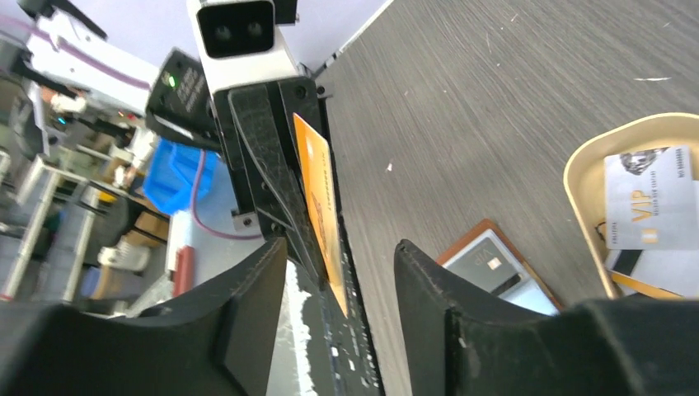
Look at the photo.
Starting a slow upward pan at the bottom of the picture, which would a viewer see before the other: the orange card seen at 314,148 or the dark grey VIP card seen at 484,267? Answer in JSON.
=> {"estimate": "the dark grey VIP card"}
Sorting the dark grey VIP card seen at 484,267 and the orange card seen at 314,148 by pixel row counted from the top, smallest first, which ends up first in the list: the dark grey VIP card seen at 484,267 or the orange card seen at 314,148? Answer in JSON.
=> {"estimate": "the orange card"}
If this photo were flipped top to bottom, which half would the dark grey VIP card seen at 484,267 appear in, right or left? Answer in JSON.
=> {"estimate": "right"}
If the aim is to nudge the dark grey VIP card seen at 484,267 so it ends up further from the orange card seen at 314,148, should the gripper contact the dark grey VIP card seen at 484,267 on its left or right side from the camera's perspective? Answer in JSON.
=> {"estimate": "left"}
